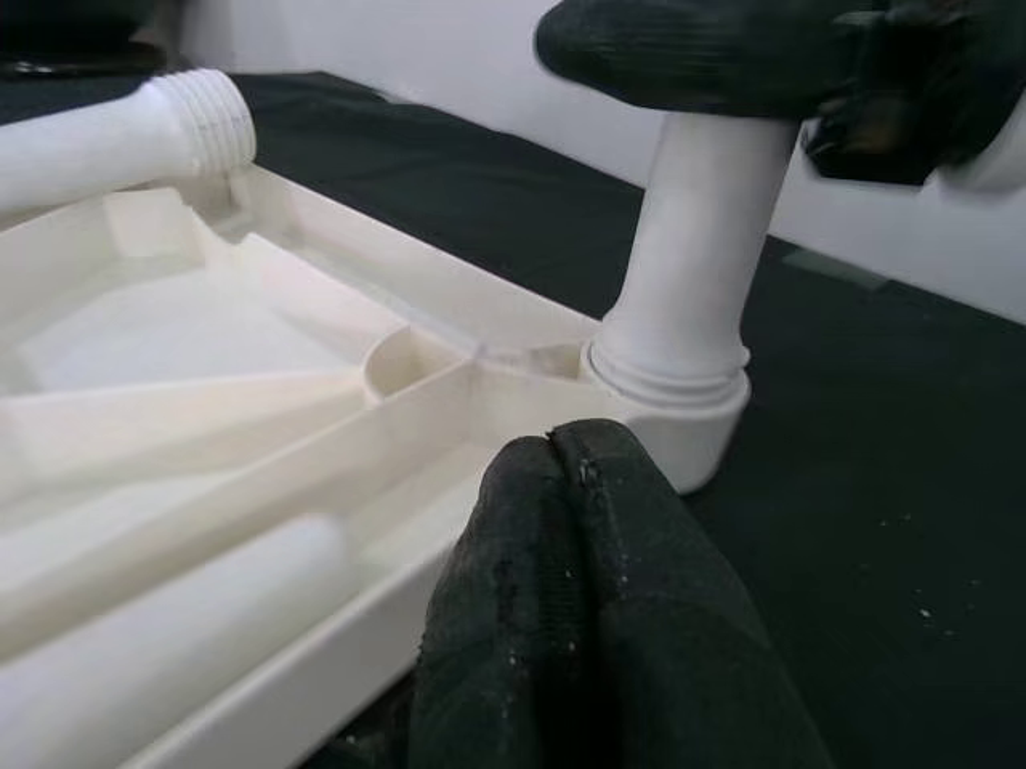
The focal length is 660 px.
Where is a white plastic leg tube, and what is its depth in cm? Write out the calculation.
Pixel: (186, 124)
Edges: (113, 101), (129, 184)
Apparent size = √((129 - 113)² + (184 - 101)²) = 85 px
True size ≈ 4.1 cm
Distance = focal length × true size / apparent size = 660 × 4.1 / 85 = 31.8 cm
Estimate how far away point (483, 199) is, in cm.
44.2
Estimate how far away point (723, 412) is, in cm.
20.0
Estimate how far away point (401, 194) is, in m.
0.43
